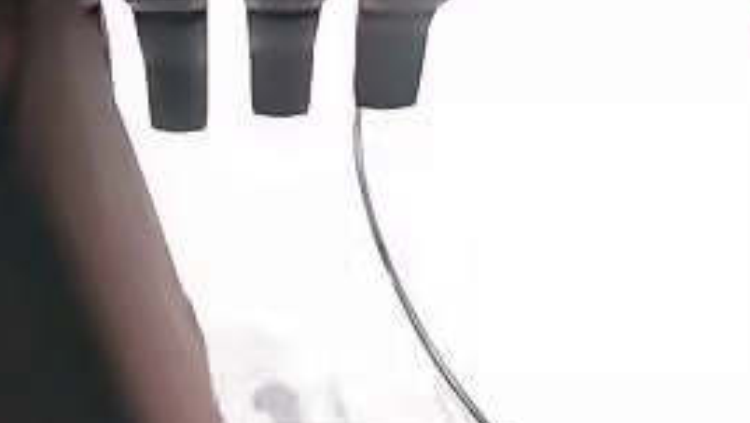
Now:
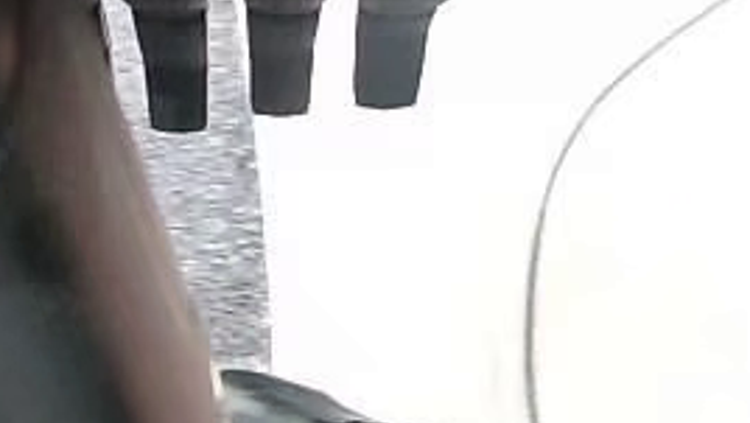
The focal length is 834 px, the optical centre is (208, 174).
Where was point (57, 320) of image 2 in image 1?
on the gripper
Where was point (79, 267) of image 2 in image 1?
on the gripper
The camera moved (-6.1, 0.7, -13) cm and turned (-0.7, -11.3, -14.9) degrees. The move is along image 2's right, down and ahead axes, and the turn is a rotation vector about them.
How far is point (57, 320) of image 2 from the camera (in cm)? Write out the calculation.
Same point in image 1: it moves with the camera, so can't triangulate
Depth by eye ≈ 6.2 cm
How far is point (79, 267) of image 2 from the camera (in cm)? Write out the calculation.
Same point in image 1: it moves with the camera, so can't triangulate
Depth by eye ≈ 6.3 cm
